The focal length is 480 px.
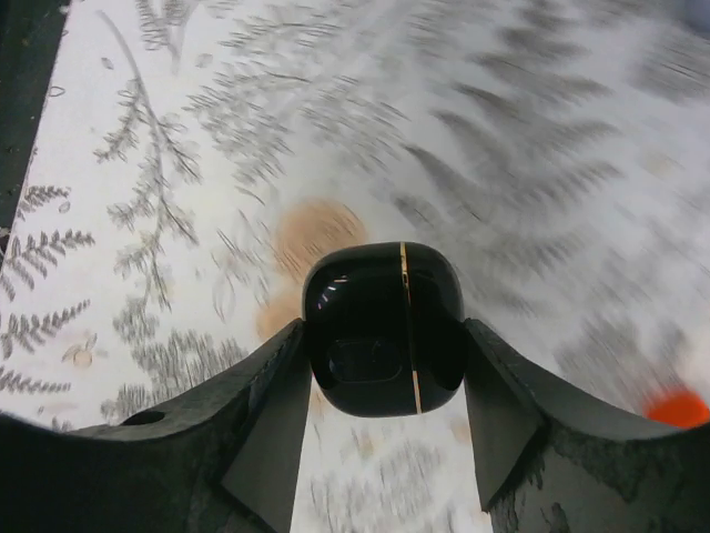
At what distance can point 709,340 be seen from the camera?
25.2 cm

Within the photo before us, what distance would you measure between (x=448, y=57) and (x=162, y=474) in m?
0.183

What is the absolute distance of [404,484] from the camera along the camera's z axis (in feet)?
0.865

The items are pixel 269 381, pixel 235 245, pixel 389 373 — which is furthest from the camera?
pixel 235 245

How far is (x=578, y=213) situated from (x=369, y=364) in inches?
5.68

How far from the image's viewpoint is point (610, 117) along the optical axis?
0.673 feet

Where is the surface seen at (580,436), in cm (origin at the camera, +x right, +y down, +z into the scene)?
(2.9, 2.2, 5.8)

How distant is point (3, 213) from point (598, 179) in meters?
0.251

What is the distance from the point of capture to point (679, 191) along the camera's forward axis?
0.220 meters

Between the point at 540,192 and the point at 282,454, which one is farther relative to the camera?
the point at 540,192

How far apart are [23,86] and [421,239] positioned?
162 mm

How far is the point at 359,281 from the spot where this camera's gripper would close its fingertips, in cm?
3.0

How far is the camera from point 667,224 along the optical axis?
0.226 meters

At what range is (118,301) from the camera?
0.695ft

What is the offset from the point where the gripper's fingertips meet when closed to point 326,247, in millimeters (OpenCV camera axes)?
(-22, -28, 64)

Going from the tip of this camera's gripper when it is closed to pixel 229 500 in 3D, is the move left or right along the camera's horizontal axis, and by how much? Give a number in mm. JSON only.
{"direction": "left", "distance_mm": 30}

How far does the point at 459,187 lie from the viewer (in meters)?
0.209

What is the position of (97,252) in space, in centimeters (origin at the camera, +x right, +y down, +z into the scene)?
(-10.5, -0.6, 20.4)

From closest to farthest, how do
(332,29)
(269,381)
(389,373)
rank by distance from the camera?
(269,381)
(389,373)
(332,29)

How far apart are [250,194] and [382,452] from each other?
0.151m

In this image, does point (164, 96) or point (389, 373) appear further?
point (164, 96)

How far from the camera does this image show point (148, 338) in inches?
8.61

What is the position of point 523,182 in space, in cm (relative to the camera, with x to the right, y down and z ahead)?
(7.6, -3.8, 21.1)

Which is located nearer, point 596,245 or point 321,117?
point 321,117

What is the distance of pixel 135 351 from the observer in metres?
0.220

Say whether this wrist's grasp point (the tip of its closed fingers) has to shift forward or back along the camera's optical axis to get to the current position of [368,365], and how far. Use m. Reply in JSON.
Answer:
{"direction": "back", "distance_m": 0.019}

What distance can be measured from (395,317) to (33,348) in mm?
175
